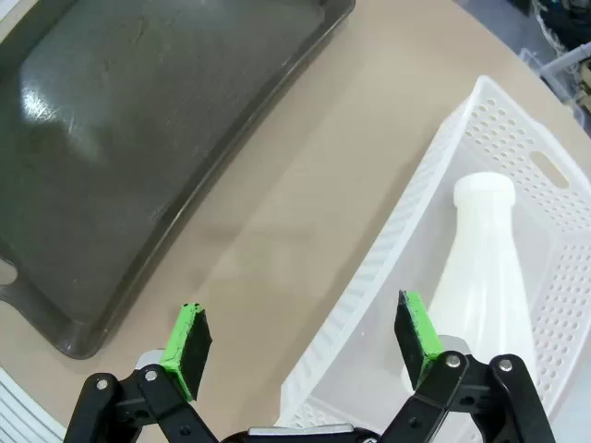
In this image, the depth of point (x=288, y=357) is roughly 0.243 m.
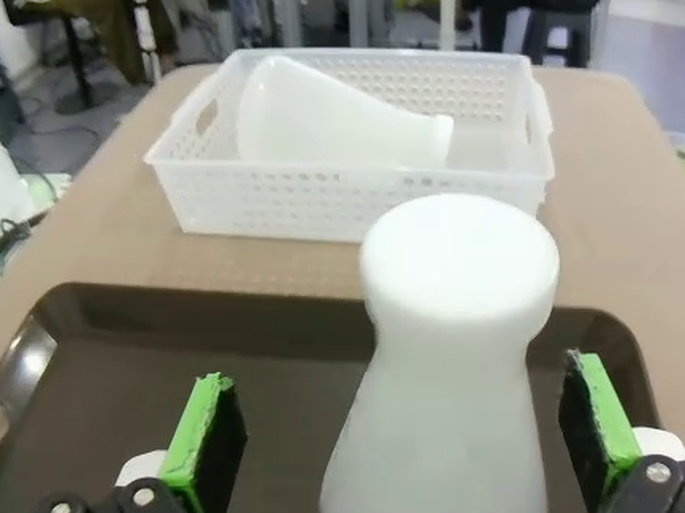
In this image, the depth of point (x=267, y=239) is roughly 0.434 m.
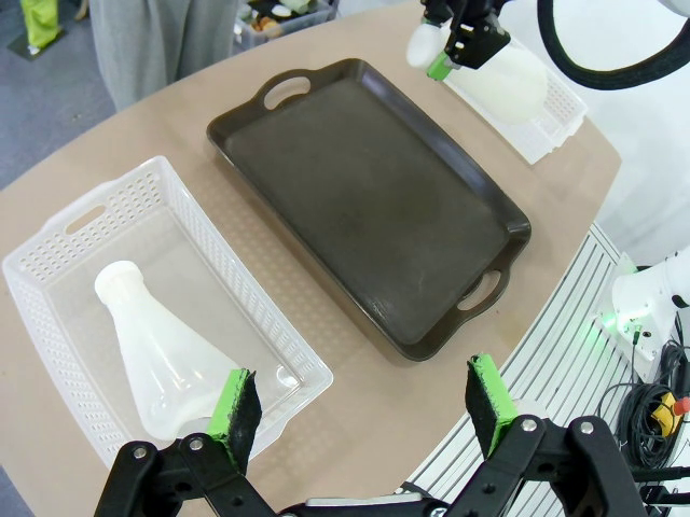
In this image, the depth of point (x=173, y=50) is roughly 0.768 m.
